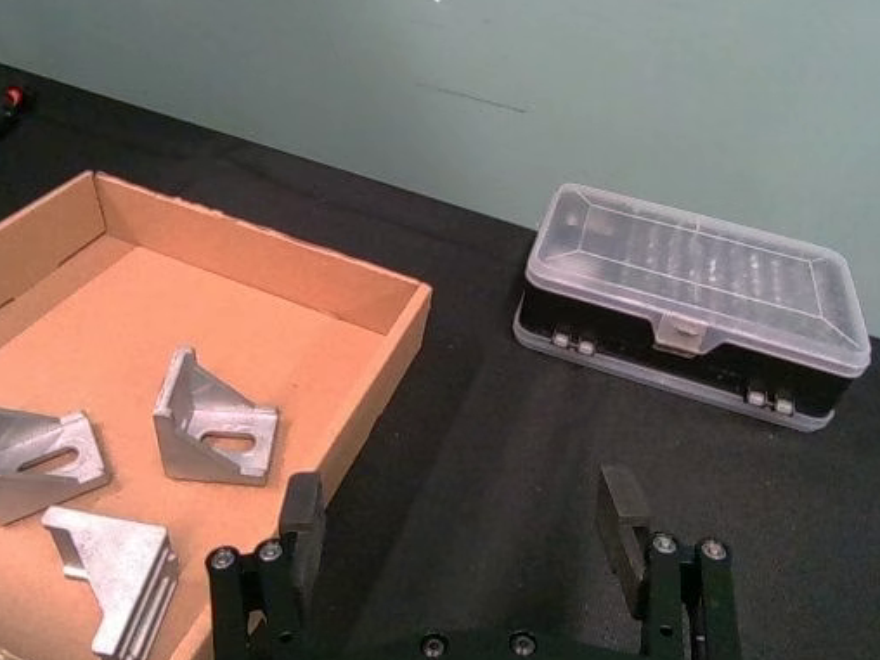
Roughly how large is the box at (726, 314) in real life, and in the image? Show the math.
Actual size: about 15.2 cm
Endpoints: (528, 258), (868, 355)
Size in the image = sqrt((868 - 528)^2 + (355 - 258)^2) = 354 px
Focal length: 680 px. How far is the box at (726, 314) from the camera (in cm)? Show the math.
Depth = focal length * actual size / size in the image = 680 * 15.2 / 354 = 29.2 cm
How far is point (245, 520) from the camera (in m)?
0.256
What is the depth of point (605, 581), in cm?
25.3
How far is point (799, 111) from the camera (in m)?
0.569
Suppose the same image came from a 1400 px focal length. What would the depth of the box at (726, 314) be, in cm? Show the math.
Depth = focal length * actual size / size in the image = 1400 * 15.2 / 354 = 60.1 cm
